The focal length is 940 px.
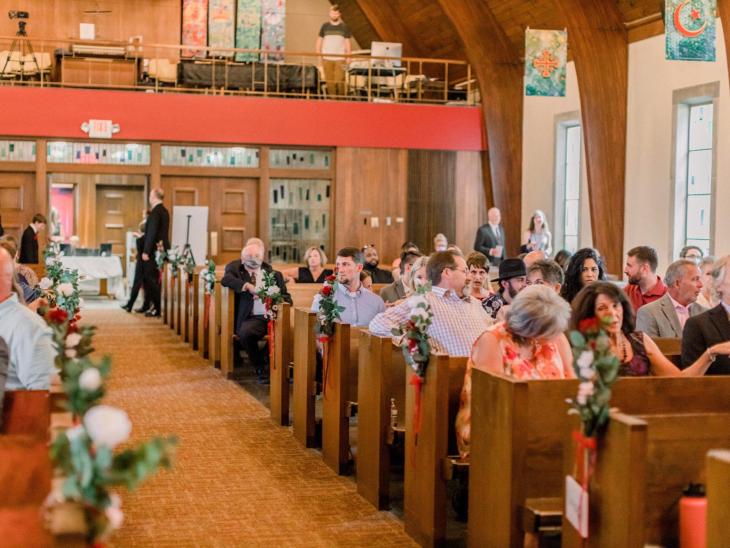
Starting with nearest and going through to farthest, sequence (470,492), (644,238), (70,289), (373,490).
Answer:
(470,492) < (373,490) < (70,289) < (644,238)

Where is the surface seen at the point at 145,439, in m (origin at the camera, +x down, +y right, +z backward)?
(0.99, -1.31, -5.56)

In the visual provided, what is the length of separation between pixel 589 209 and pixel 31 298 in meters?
8.88

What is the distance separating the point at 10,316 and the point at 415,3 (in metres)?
13.3

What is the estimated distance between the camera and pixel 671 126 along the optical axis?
1117 centimetres

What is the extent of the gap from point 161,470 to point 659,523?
2.97 m

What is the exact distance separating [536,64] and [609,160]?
158 cm

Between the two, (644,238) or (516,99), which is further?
(516,99)

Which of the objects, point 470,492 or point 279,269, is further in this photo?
point 279,269

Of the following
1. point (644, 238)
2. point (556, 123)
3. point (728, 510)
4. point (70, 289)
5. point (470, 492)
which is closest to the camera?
point (728, 510)

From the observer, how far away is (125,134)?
45.9 feet

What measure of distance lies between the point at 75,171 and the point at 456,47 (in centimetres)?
661

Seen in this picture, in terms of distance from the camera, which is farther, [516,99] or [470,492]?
[516,99]

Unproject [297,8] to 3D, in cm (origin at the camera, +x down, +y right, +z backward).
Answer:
(-513, -130, -1809)

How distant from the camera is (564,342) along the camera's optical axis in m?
3.99

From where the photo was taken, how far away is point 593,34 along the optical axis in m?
11.7

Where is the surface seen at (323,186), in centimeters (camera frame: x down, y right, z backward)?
(-140, -67, -1509)

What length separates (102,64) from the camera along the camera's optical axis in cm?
1440

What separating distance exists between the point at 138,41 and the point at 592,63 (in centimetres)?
782

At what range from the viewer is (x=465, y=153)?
50.1ft

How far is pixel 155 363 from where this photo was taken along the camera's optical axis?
28.6 ft

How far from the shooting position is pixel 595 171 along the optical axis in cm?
1190

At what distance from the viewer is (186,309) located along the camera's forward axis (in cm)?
1021
